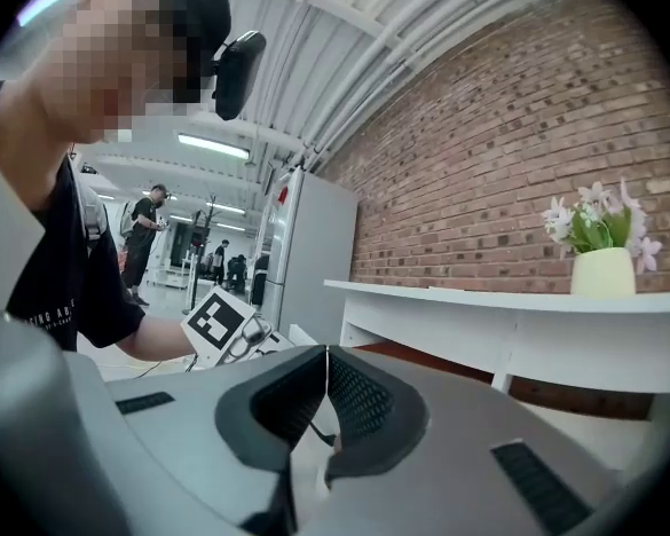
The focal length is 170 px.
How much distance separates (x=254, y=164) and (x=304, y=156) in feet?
3.270

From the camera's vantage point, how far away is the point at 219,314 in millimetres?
189

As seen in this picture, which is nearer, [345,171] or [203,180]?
[345,171]

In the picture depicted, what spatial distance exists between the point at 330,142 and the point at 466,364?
8.449 feet

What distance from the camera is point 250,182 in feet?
13.151

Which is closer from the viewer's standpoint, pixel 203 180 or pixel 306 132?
pixel 306 132

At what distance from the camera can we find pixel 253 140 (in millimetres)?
2496

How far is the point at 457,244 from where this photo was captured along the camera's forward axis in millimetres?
749

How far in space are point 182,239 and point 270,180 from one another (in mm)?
3117

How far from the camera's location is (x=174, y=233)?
3.741m

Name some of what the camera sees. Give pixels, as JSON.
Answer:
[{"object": "brick wall", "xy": [480, 143]}]

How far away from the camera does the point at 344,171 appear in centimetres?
195.5

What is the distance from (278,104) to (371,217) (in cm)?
224.2

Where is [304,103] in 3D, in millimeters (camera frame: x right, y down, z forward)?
(-412, -2252, 1790)

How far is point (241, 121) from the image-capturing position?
199.6 centimetres

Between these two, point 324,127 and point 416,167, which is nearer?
point 416,167

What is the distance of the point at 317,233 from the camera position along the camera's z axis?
4.174ft

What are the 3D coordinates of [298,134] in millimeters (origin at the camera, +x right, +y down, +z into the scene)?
(-601, -2217, 2394)
